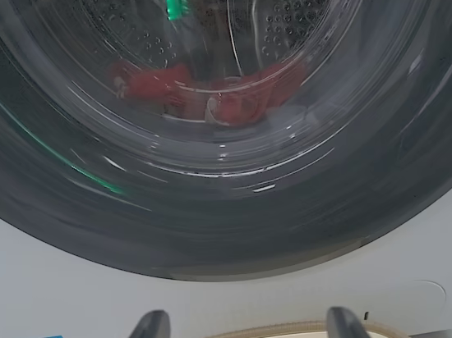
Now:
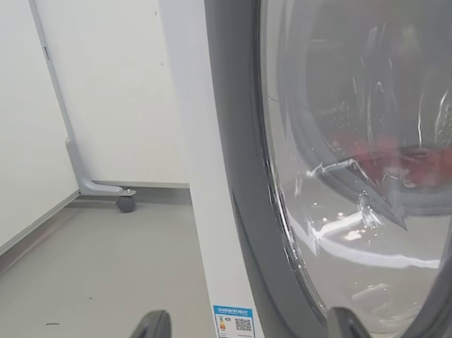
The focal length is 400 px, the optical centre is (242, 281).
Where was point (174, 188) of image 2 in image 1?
out of view
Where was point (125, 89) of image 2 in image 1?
out of view
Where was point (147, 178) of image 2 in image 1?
out of view
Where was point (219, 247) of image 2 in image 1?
out of view
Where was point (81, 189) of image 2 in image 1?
out of view
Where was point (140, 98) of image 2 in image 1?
out of view
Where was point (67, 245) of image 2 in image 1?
out of view
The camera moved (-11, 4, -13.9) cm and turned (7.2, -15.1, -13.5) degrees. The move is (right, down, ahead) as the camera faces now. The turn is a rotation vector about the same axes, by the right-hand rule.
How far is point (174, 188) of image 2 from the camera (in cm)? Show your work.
Match in image 1: out of view, so can't triangulate
Depth by eye ≈ 125.8 cm
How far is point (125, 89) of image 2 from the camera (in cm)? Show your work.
Match in image 1: out of view, so can't triangulate
Depth by eye ≈ 109.9 cm
